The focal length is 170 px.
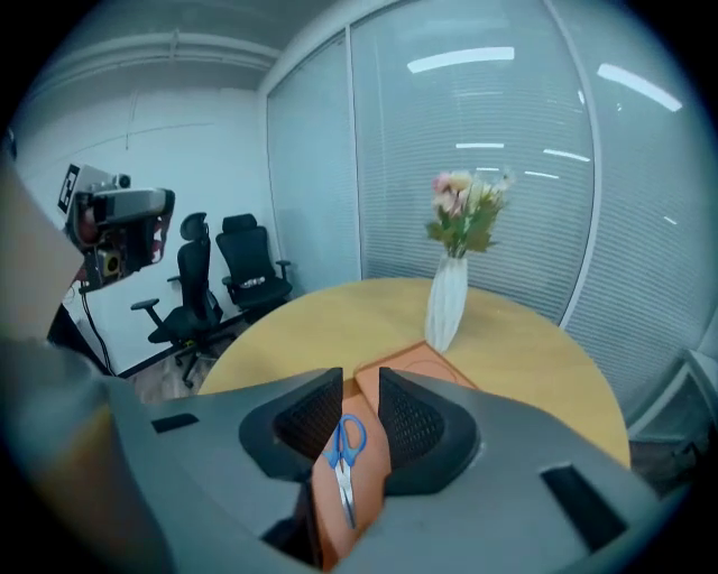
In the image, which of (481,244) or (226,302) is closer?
(481,244)

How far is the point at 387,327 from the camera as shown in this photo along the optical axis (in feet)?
1.46

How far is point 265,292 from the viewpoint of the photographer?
1454 millimetres

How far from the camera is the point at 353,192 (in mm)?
890

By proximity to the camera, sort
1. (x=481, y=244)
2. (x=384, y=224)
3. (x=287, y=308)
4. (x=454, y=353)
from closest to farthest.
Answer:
(x=481, y=244) → (x=454, y=353) → (x=287, y=308) → (x=384, y=224)

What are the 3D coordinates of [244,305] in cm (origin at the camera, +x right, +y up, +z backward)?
(-96.7, -16.7, -125.8)

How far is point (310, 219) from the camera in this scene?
122.1 centimetres

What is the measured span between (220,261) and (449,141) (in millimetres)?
2012

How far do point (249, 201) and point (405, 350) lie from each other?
195.9 centimetres

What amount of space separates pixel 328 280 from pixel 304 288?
42.5cm

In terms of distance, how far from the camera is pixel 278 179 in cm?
130.8

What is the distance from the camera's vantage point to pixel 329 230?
44.57 inches

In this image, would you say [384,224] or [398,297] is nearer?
[398,297]

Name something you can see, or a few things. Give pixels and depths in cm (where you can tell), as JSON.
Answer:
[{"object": "scissors", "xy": [341, 450]}, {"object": "orange tray", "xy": [420, 363], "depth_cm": 24.4}]

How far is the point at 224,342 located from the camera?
4.486 ft

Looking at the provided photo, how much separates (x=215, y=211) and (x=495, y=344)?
2.12 meters

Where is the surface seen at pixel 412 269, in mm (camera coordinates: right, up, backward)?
(273, 83, -855)

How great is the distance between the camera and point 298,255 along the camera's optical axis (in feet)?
4.88
